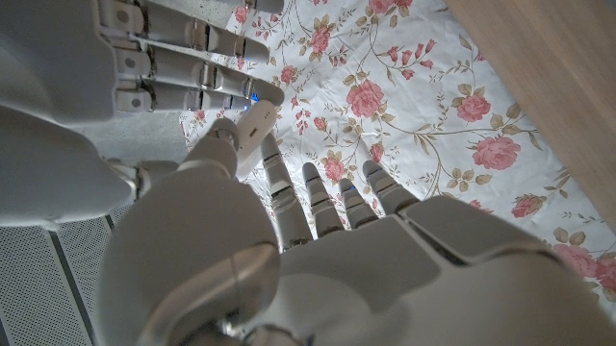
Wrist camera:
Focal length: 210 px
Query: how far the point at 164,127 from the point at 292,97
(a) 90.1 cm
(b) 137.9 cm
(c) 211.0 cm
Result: (a)
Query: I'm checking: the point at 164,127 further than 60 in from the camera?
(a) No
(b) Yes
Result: (a)
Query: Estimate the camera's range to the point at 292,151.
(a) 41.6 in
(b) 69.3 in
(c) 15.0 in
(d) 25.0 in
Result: (d)
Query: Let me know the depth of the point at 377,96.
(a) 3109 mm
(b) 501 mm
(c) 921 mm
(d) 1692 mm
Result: (b)
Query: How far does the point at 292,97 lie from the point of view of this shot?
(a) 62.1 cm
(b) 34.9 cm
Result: (a)
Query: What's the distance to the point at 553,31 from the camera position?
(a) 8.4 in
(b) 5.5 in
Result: (a)
